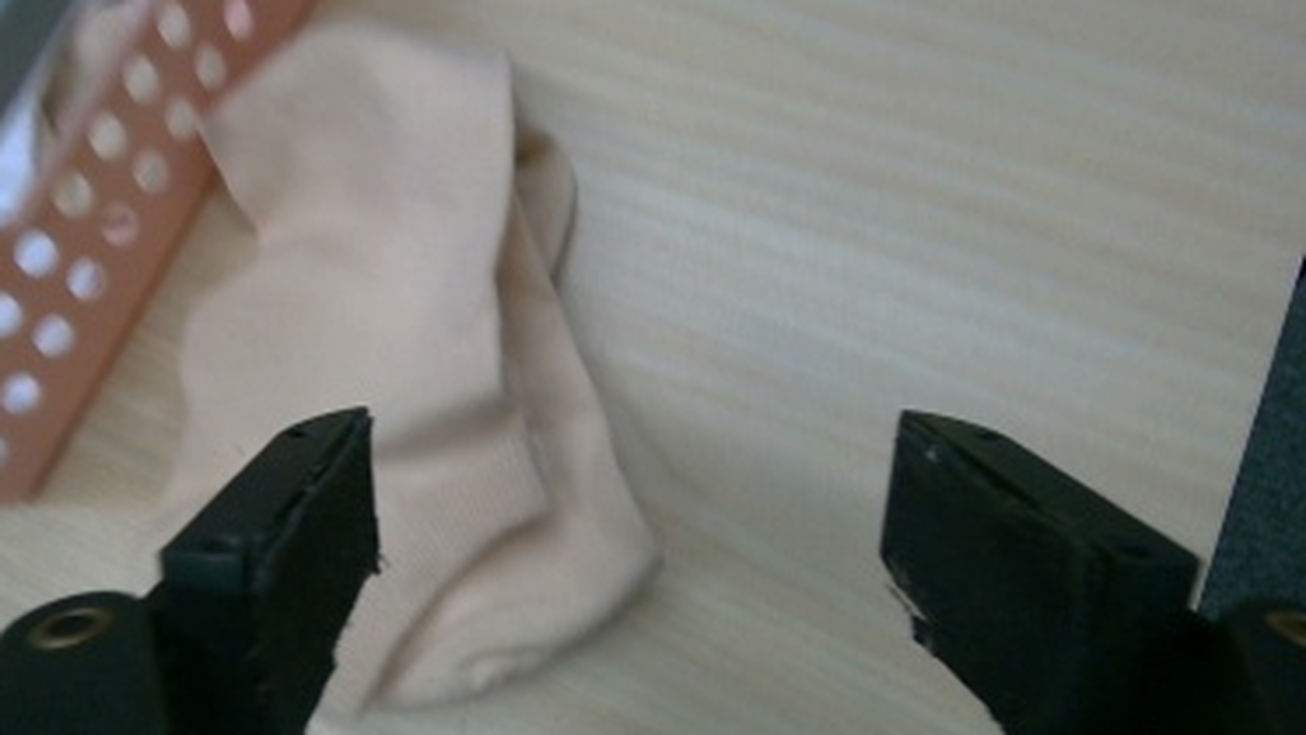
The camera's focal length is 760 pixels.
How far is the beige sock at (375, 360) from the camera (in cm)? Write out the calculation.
True size ≈ 16.4 cm
Endpoints: (299, 38), (454, 695)
Apparent size = √((454 - 299)² + (695 - 38)²) = 675 px
Distance from the camera = focal length · true size / apparent size = 760 · 16.4 / 675 = 18.5 cm
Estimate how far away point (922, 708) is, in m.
0.160
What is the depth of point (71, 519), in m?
0.189
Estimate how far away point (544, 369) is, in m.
0.182
